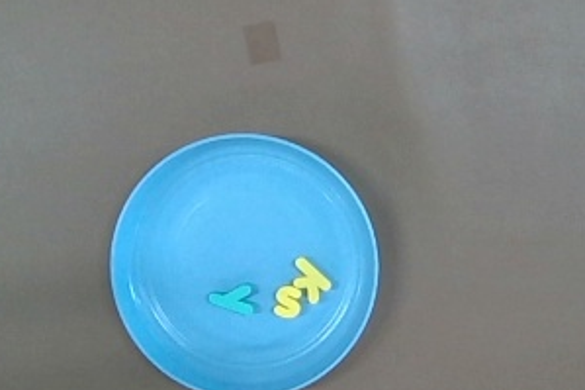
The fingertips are 415mm off the work surface.
